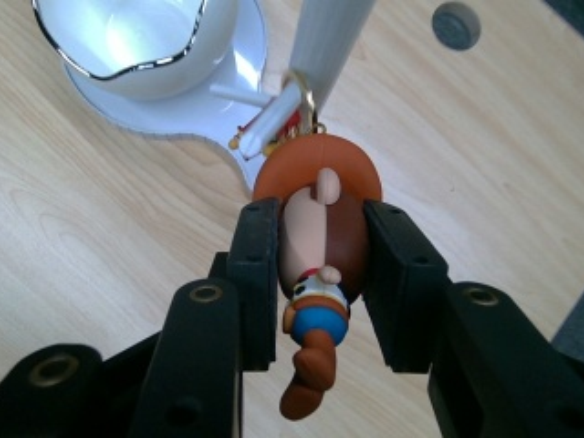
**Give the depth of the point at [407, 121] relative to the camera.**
Roughly 36.0 cm.

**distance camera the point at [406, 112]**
Maybe 36.1 cm.

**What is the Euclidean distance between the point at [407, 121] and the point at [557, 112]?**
Approximately 15.3 cm.

